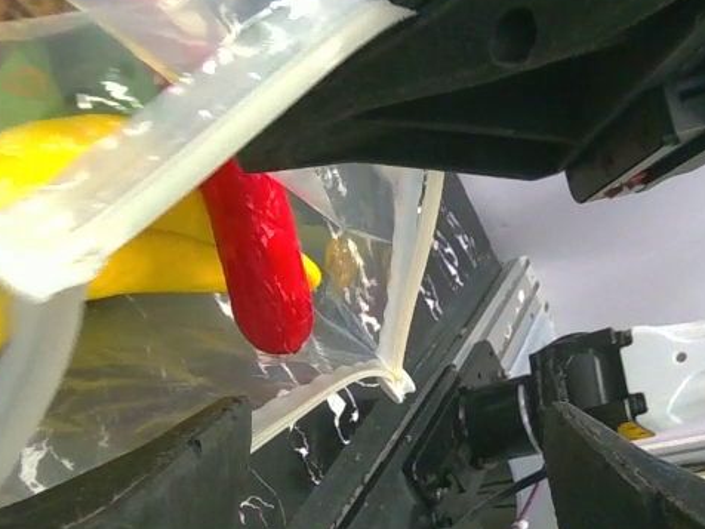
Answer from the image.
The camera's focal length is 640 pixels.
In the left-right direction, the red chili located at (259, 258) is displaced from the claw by 50mm left.
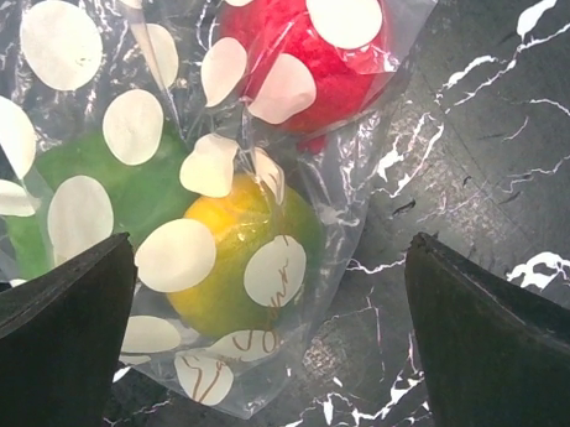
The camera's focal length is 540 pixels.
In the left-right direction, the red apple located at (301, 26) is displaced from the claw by 12mm right.
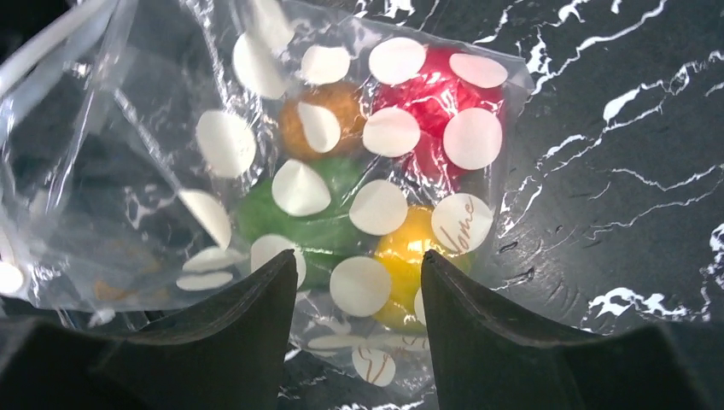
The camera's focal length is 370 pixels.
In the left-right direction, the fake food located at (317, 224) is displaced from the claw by 21mm left.
